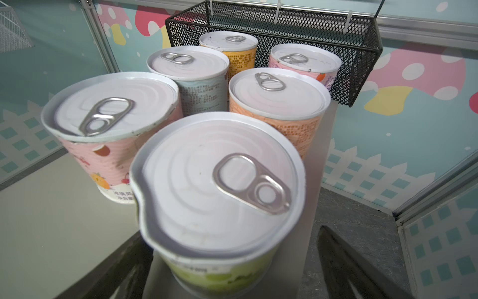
Operator question: how far should I jog the arm left/right and up/down to center on the green can at x=219, y=181? Answer: 5 mm to the left / 43 mm up.
